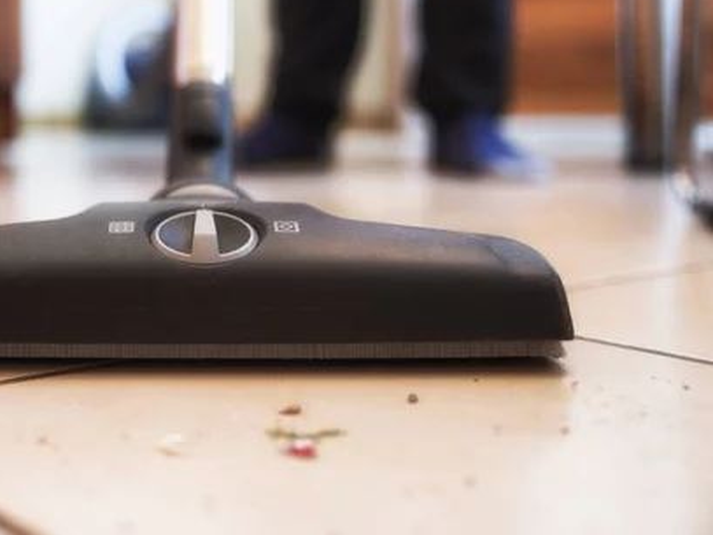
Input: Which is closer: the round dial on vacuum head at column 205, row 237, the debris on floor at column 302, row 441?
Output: The debris on floor
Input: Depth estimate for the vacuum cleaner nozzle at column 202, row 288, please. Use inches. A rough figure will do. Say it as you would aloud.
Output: Twenty-six inches
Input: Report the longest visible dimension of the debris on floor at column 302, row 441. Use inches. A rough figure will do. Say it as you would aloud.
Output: One inch
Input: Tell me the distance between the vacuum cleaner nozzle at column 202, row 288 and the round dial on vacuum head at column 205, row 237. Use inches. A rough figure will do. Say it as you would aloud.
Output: One inch
